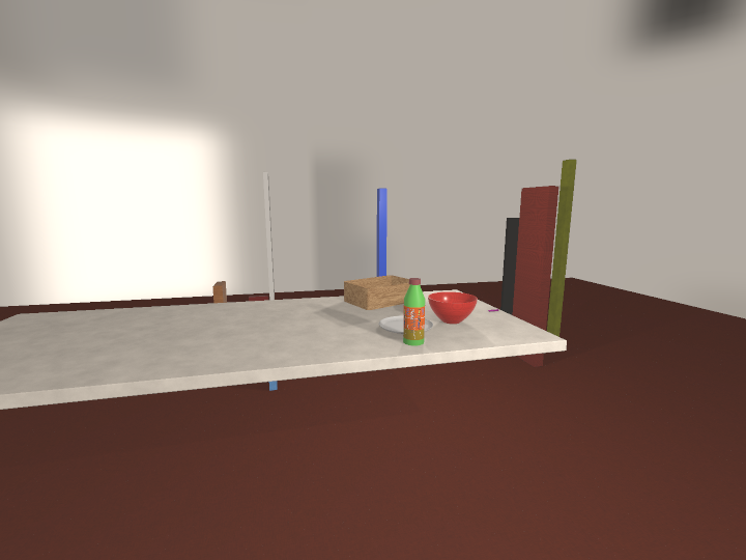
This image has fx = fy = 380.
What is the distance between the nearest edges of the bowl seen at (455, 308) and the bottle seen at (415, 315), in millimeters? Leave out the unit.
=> 128
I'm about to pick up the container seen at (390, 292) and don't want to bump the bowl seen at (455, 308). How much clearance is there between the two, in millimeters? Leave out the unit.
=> 178
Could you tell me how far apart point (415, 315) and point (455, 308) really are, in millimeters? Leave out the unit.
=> 192
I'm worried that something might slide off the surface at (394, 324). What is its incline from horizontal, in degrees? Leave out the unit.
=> 3
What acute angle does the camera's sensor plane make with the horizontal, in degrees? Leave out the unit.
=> 79
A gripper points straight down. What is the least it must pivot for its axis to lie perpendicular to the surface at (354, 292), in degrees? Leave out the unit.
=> 90
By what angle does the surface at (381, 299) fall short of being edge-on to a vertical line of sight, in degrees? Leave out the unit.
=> 0
